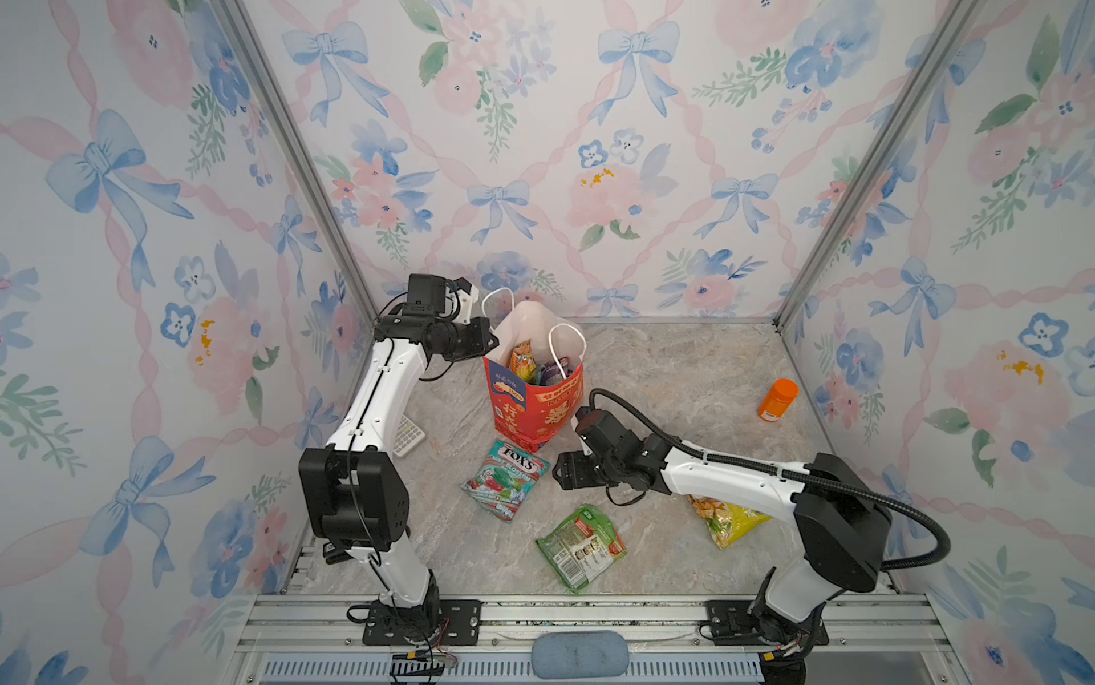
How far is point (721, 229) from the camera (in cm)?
104.6
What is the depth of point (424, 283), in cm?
66.2
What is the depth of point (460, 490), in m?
0.901
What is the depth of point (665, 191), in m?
0.980
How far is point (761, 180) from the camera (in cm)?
95.0
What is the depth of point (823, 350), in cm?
109.1
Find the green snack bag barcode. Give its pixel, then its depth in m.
(584, 545), 0.829 m
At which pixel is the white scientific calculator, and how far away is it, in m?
(408, 435), 0.979 m
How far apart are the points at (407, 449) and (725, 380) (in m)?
0.801
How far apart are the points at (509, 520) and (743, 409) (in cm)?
62.0
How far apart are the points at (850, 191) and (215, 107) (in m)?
1.232
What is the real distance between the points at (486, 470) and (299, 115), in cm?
80.3
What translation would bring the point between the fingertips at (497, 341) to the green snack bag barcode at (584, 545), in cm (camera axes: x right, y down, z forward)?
17.5, 39.9, -2.9
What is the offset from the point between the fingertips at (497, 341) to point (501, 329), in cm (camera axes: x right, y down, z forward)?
0.7, -2.5, 0.9
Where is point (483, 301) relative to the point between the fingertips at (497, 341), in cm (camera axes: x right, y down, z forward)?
-1.7, -7.1, -6.1
